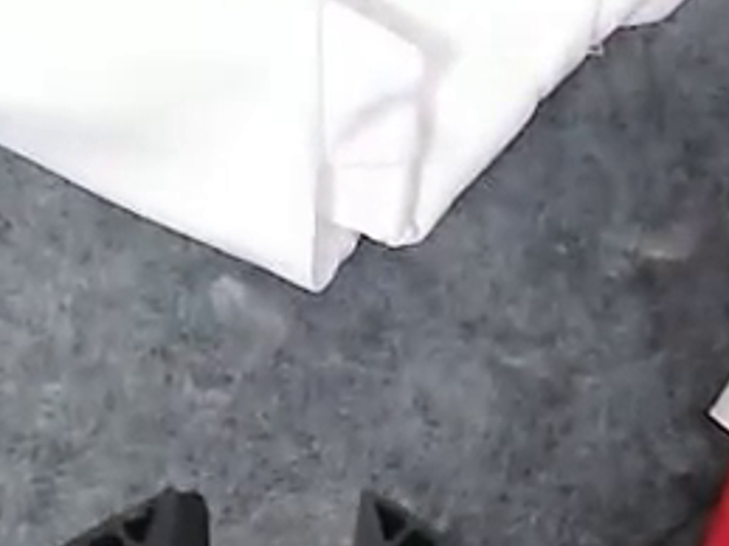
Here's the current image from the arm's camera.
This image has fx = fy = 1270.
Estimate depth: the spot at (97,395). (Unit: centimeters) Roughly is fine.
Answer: Roughly 22cm.
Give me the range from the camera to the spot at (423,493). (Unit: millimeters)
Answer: Roughly 233mm.
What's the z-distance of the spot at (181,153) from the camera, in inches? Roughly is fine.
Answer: Roughly 8in.
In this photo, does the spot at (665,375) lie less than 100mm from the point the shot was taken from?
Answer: No.
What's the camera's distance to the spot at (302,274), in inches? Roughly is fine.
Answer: Roughly 8in.
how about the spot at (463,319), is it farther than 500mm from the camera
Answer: No.
